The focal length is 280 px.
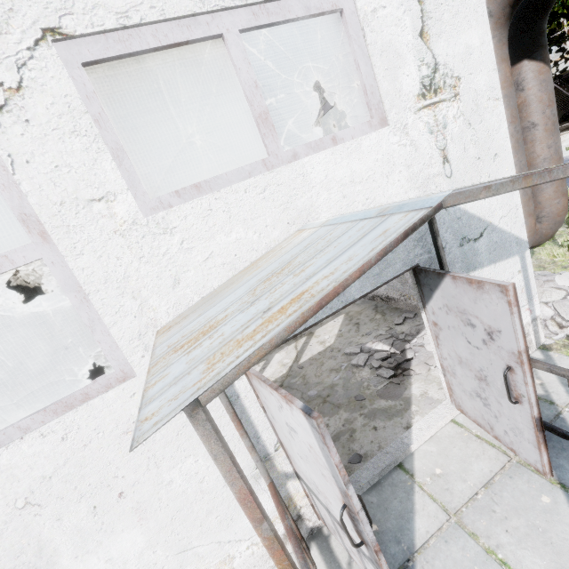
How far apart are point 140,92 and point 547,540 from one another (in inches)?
371

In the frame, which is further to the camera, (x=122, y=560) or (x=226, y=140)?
(x=226, y=140)

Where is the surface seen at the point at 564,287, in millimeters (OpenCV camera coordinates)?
(4837, 54, 4906)

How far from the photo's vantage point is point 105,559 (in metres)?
2.51

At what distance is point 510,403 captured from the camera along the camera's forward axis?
288 cm

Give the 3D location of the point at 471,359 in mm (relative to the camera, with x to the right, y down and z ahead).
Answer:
(2084, 837, 3168)

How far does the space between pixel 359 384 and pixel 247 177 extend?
4.17 metres

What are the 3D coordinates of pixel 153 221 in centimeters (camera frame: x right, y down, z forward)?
(-109, -52, 237)

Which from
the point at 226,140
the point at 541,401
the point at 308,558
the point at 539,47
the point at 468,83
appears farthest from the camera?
the point at 226,140

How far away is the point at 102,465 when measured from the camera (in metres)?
2.43

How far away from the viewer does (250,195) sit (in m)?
2.63

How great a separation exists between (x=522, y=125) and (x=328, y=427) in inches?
239

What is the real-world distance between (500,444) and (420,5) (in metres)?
5.07

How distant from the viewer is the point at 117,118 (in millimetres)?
7043

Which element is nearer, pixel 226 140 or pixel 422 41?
pixel 422 41

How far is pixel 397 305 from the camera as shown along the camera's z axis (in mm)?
7258

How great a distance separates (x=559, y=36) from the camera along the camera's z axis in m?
7.86

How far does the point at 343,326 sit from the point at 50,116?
674 centimetres

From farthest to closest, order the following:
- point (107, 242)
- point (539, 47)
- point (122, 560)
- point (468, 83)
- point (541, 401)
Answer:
point (539, 47) > point (541, 401) > point (468, 83) > point (122, 560) > point (107, 242)

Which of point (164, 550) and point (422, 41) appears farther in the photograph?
point (422, 41)

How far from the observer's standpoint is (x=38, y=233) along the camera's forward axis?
2.13 meters

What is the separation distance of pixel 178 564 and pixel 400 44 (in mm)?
5749

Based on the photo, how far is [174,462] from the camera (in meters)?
2.64
